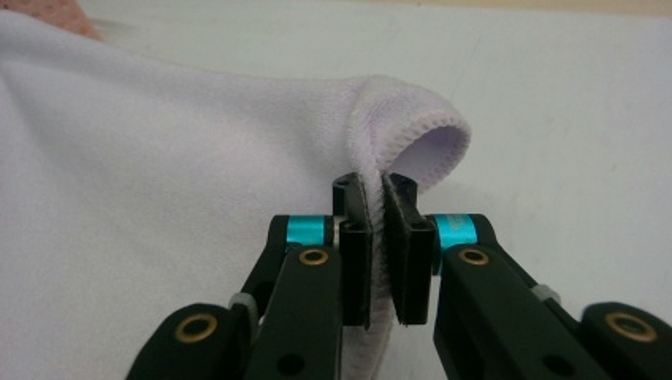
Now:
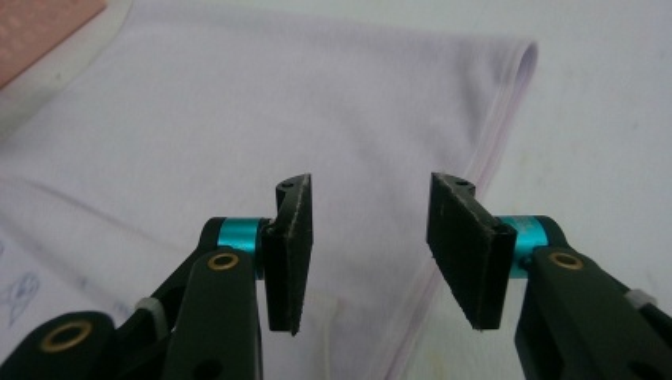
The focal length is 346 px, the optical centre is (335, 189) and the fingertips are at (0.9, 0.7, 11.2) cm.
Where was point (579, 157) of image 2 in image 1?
[566, 195]
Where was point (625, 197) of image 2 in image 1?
[612, 232]
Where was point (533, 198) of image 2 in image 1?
[526, 233]
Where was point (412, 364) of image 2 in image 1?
out of view
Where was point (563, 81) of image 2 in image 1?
[544, 127]
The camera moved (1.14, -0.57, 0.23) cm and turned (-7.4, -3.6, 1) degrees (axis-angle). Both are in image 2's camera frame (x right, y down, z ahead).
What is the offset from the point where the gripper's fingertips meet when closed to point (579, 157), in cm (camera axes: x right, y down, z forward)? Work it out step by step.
Match in image 1: (566, 195)
Lens distortion: small
Corrected for the turn = (566, 195) rotated by (7.4, 3.6, -1) degrees = (600, 145)
Parallax in x = 600 - 579 = 21 px
Pixels from centre = 600 - 335 = 265 px
Depth = (focal length × move right - pixels from centre × move ahead) / parallax = (346 × 1.14 - 265 × 0.23) / 21 = (394.44 - 60.95) / 21 = 333.49 / 21 = 15.9 cm
Right of the camera = (x - centre x) × depth / focal length = (579 - 335) × 15.9 / 346 = 11.2 cm
Down from the camera = (y - centre y) × depth / focal length = (157 - 189) × 15.9 / 346 = -1.5 cm
Offset = (right, down, depth) - fingertips = (11.2, -1.5, 15.9) - (0.9, 0.7, 11.2) = (10.3, -2.2, 4.7) cm
If I closed now, would that point be between the fingertips? no
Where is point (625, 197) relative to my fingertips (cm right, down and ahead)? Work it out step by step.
Match in image 1: (612, 232)
Lens distortion: small
Corrected for the turn = (612, 232) rotated by (7.4, 3.6, -1) degrees = (648, 183)
Parallax in x = 648 - 625 = 23 px
Pixels from centre = 648 - 335 = 313 px
Depth = (focal length × move right - pixels from centre × move ahead) / parallax = (346 × 1.14 - 313 × 0.23) / 23 = (394.44 - 71.99) / 23 = 322.45 / 23 = 14.0 cm
Right of the camera ≈ 11.9 cm
Down from the camera ≈ 0.3 cm
Offset = (right, down, depth) - fingertips = (11.9, 0.3, 14.0) - (0.9, 0.7, 11.2) = (11.0, -0.4, 2.8) cm
If I closed now, would that point be between the fingertips? no
